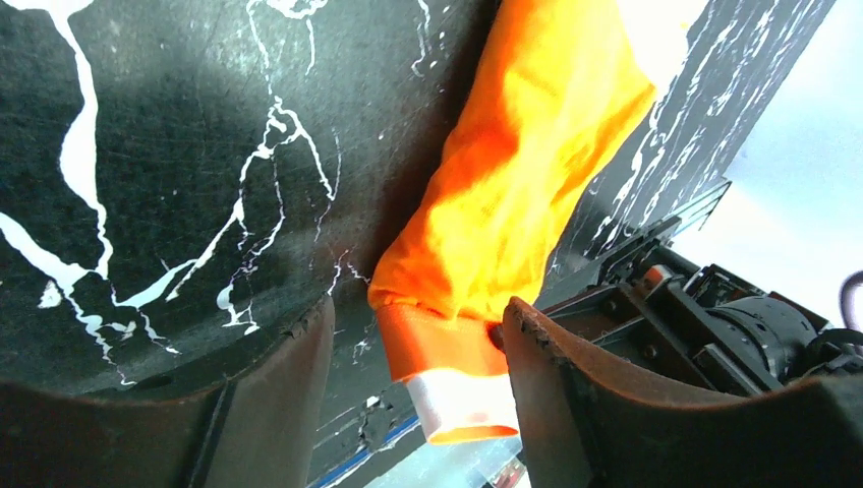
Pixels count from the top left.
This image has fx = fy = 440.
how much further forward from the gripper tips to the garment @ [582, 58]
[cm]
6.3 centimetres.
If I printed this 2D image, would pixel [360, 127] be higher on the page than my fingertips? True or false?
True.
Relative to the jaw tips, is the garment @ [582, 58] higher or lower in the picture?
Higher.
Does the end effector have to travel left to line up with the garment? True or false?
False.
